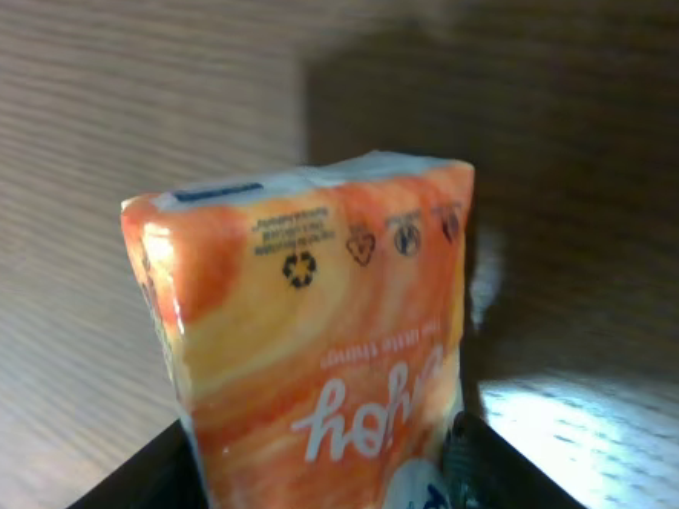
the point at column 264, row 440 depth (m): 0.071
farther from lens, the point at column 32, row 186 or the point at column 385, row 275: point at column 32, row 186
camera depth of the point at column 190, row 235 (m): 0.060
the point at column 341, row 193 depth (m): 0.069
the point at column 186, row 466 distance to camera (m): 0.079
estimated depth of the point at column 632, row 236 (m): 0.083
